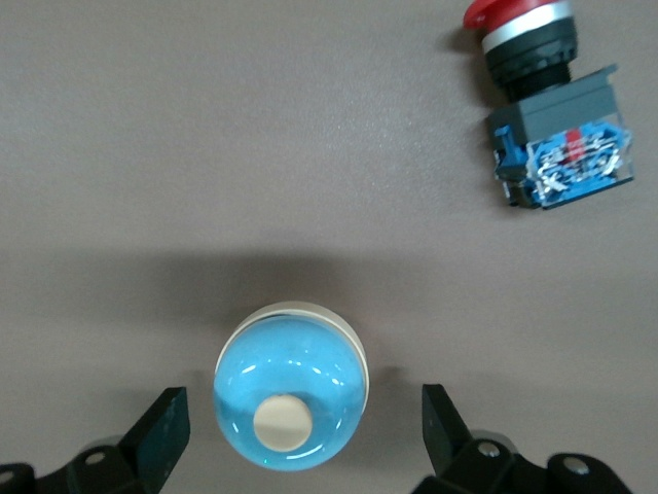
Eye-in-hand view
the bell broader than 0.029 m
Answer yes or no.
yes
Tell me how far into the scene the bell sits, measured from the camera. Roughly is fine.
0.13 m
